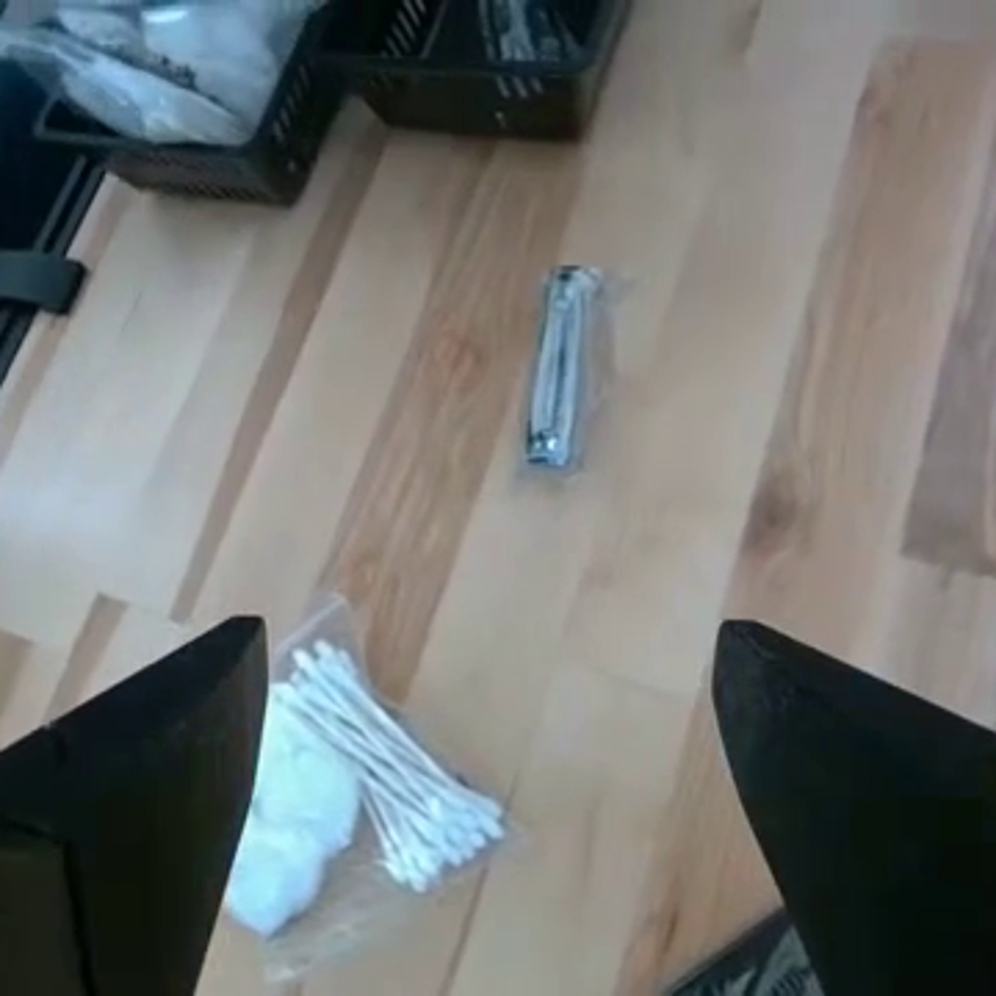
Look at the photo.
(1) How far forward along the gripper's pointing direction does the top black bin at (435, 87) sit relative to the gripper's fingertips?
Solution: Roughly 26.6 cm.
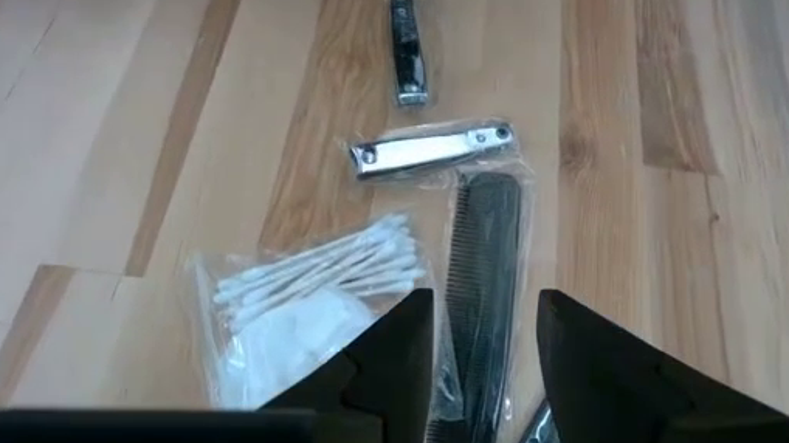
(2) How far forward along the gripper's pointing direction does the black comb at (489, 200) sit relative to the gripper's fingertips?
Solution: Roughly 13.2 cm.
